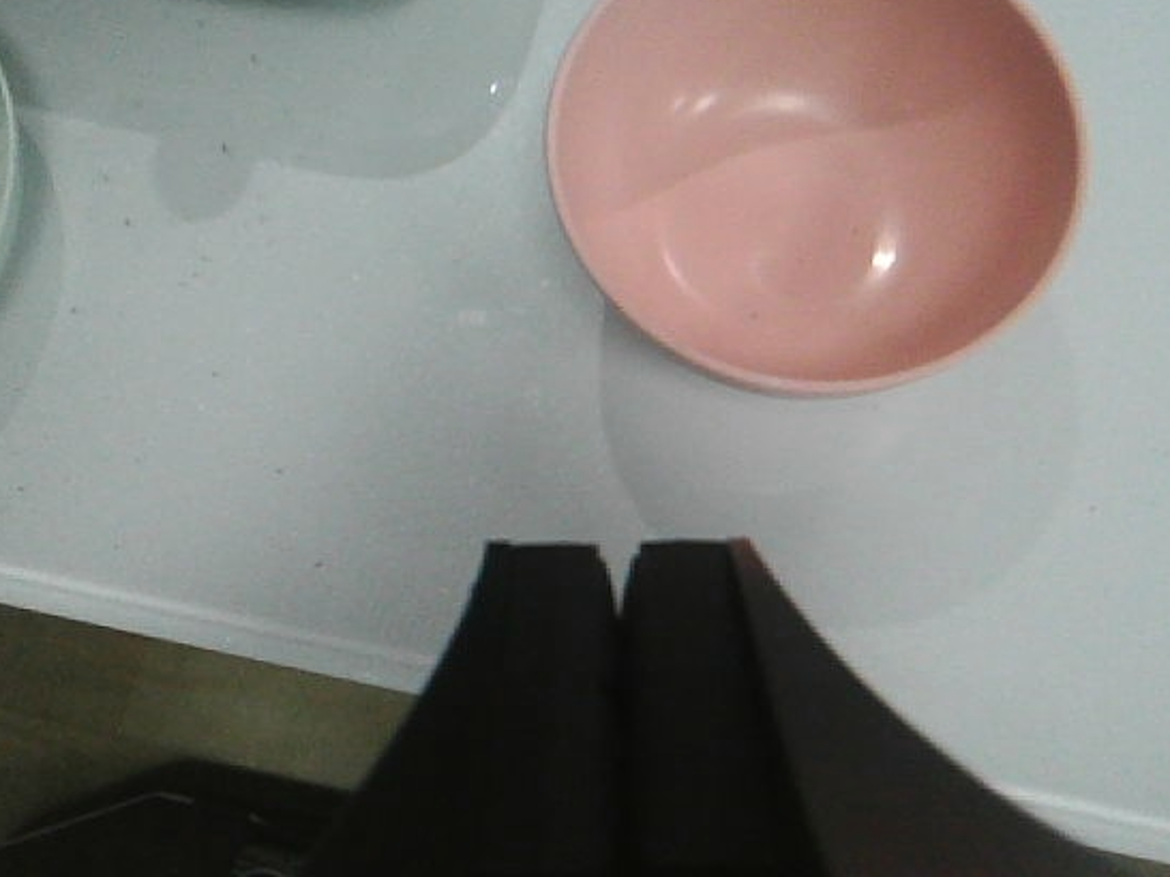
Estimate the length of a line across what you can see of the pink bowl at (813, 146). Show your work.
True size ≈ 13.1 cm
Edge pixels: (603, 291), (1023, 10)
Apparent size = √((1023 - 603)² + (291 - 10)²) = 505 px
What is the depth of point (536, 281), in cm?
31.5
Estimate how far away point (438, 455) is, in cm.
29.7
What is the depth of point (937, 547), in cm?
28.4
